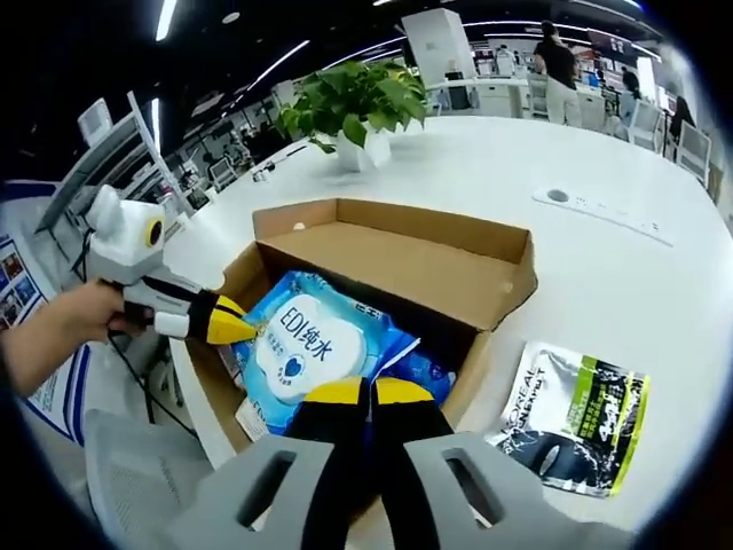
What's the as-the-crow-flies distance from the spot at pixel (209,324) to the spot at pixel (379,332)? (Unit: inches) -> 5.8 inches
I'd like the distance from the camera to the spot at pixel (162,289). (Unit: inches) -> 6.7 inches
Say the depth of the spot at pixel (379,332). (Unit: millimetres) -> 141 millimetres
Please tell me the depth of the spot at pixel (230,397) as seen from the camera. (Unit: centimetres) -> 18.3 centimetres
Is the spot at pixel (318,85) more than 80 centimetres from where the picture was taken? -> no
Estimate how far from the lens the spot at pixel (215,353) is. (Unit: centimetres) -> 25.6 centimetres
